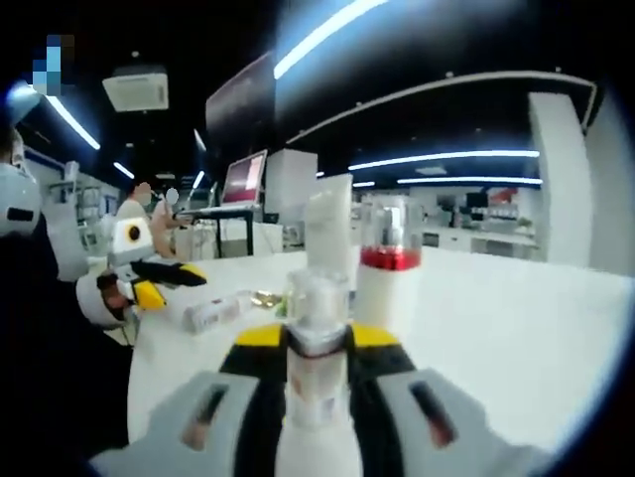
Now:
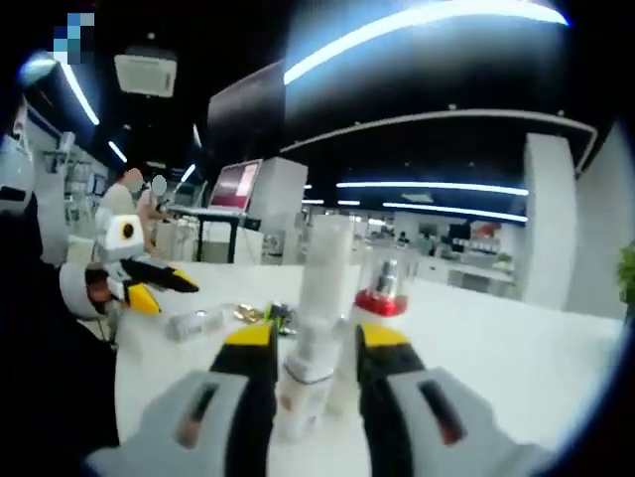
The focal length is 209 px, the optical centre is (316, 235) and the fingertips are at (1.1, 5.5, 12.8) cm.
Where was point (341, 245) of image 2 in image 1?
[338, 208]
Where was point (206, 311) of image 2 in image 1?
[221, 300]
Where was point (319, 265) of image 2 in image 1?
[318, 230]
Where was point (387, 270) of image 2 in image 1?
[391, 221]
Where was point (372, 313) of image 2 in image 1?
[381, 269]
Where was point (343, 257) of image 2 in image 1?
[342, 220]
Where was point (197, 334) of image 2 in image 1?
[214, 323]
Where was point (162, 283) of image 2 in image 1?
[173, 281]
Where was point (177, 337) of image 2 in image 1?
[192, 329]
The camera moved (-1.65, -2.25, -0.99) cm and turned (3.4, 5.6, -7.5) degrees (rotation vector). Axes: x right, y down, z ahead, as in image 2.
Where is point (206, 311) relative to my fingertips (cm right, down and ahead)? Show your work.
In image 1: (221, 300)
Lens distortion: too large to triangulate
Estimated depth ≈ 26.4 cm
Right of the camera ≈ -16.4 cm
Down from the camera ≈ 11.3 cm
From the fingertips = (right, down, depth) - fingertips = (-16.4, 11.3, 26.4) - (1.1, 5.5, 12.8) = (-17.5, 5.8, 13.6) cm
Would the fingertips close on that exact spot? no
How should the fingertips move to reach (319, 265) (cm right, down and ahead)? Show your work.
In image 1: (318, 230)
Lens distortion: small
Corrected for the turn = (318, 230) rotated by (-3.4, -5.6, 7.5) degrees = (297, 241)
Parallax in y = 241 - 265 = -24 px
Pixels from centre = 241 - 235 = 6 px
Depth = (focal length · move down - pixels from centre · move ahead) / parallax = (209 · (-2.25) - 6 · (-0.99)) / (-24) = (-470.25 - (-5.94)) / (-24) = -464.31 / (-24) = 19.3 cm
Right of the camera = (x - centre x) · depth / focal length = (319 - 316) · 19.3 / 209 = 0.3 cm
Down from the camera = (y - centre y) · depth / focal length = (265 - 235) · 19.3 / 209 = 2.8 cm
From the fingertips = (right, down, depth) - fingertips = (0.3, 2.8, 19.3) - (1.1, 5.5, 12.8) = (-0.8, -2.7, 6.5) cm
Would the fingertips close on that exact spot? no
